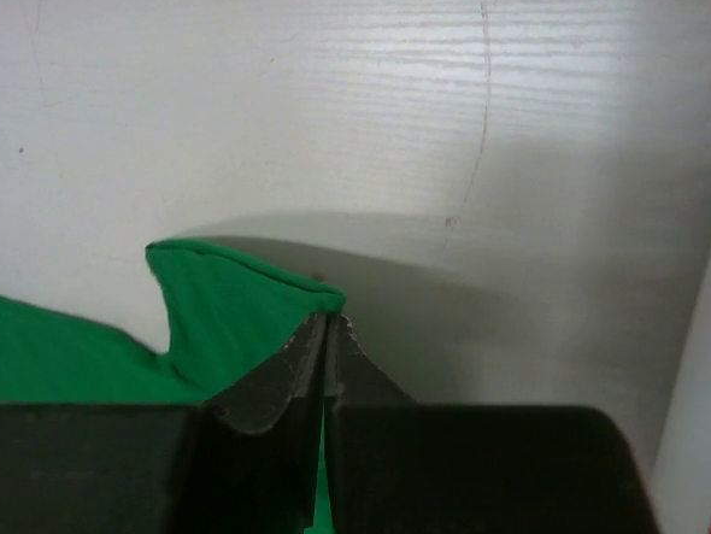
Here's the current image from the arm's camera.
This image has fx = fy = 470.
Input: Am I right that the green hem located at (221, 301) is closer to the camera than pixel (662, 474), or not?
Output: No.
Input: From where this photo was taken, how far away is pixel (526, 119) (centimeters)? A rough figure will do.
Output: 19 cm.
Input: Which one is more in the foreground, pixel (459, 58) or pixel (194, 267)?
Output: Pixel (459, 58).
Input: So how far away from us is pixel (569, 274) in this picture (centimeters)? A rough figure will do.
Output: 20 cm.
